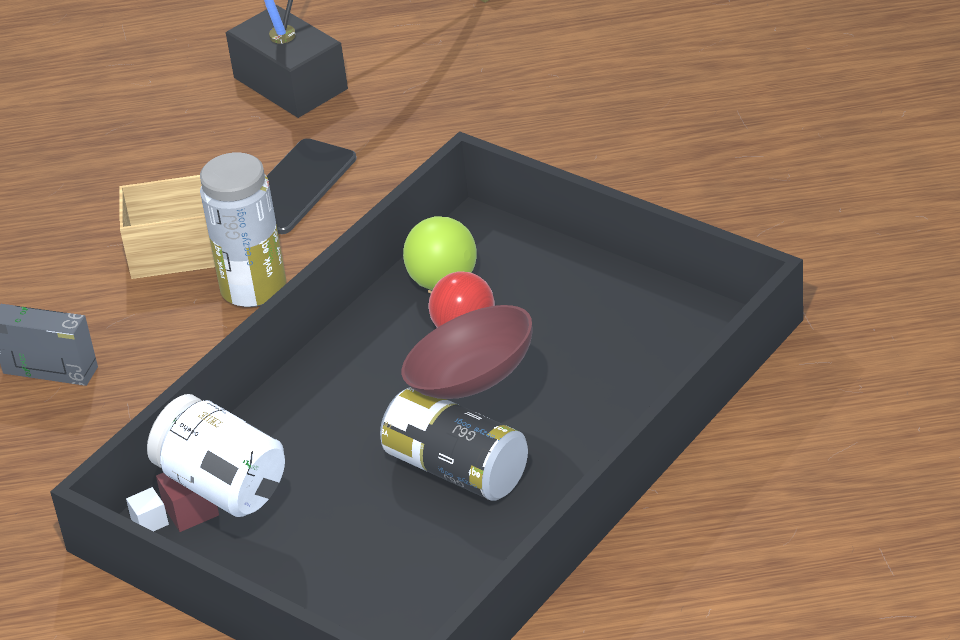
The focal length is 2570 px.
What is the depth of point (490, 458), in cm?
224.1
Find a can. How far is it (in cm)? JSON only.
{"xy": [454, 443], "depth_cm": 225.9}
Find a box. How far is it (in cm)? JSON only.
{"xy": [46, 345], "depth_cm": 243.2}
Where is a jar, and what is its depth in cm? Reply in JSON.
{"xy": [216, 454], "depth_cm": 220.8}
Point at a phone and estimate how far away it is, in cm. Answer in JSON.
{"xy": [305, 179], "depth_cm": 265.6}
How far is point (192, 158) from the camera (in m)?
2.715
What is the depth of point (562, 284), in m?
2.501
